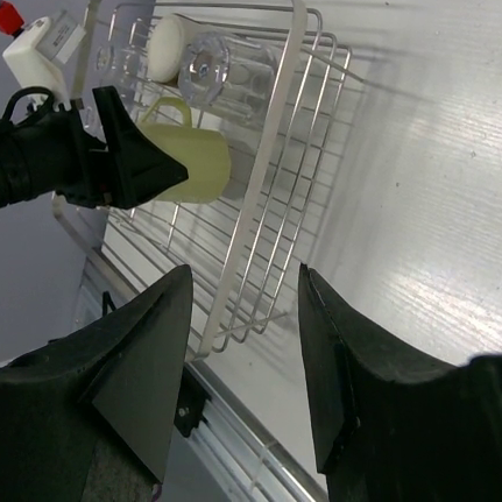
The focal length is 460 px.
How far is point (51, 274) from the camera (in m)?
0.784
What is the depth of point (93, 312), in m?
0.789
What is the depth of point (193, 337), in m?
0.554
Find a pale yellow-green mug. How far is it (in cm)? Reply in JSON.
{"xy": [199, 149], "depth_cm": 46.1}
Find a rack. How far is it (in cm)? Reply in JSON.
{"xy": [241, 240], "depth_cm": 35.7}
